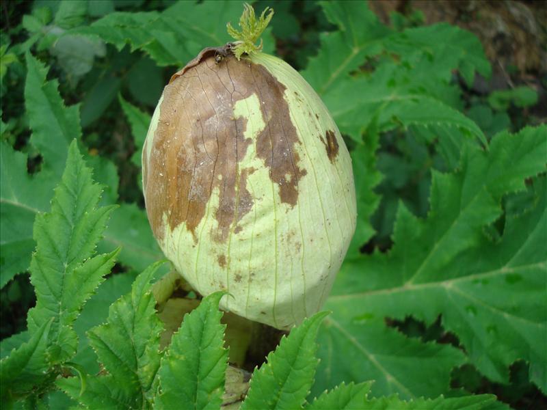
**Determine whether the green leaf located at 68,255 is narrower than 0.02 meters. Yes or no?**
no

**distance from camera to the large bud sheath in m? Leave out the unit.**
0.396

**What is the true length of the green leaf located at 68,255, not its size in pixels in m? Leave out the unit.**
0.110

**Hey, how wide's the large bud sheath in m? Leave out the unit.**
0.102

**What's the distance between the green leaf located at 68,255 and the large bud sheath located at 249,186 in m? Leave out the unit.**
0.099

